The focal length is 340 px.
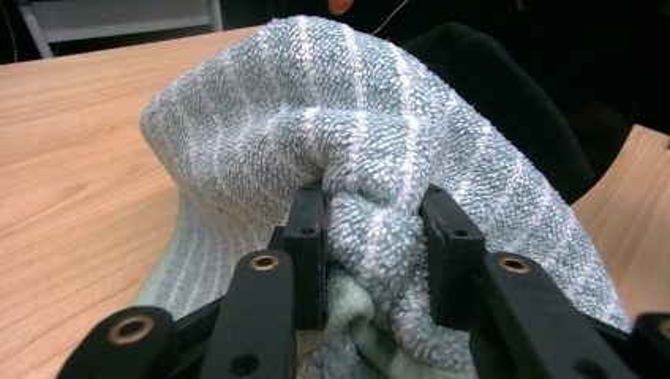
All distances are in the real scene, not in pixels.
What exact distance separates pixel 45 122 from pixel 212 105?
256mm

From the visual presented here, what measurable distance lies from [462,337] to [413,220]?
2.9 centimetres

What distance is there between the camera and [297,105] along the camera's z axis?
0.097 meters

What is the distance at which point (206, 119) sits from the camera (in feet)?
0.372

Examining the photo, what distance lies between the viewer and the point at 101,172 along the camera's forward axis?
0.233m

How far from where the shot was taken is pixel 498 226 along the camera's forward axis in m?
0.094

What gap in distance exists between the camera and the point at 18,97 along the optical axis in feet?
0.975

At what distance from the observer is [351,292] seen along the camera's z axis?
80 millimetres

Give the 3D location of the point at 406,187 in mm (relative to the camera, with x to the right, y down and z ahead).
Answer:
(18, -1, 86)

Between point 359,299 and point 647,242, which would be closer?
point 359,299

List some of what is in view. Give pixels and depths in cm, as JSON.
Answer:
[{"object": "towel", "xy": [356, 119], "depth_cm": 8.8}]

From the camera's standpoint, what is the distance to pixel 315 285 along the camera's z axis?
7.3 centimetres

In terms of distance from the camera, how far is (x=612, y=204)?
0.258 metres

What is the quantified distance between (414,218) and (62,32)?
1.832m

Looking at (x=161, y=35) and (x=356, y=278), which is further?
(x=161, y=35)

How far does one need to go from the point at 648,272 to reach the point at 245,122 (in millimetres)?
254

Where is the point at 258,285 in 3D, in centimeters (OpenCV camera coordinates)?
(-1.4, 1.7, 6.2)

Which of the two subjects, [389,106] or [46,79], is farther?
[46,79]
